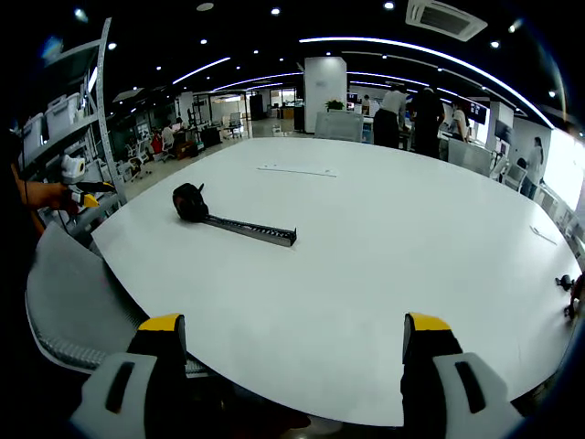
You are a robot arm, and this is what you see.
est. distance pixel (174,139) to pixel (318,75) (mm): 4267
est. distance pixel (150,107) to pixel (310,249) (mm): 7277
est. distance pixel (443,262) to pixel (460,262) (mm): 46
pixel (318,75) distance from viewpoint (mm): 4169
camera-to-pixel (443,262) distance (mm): 275
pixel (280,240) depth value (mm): 339
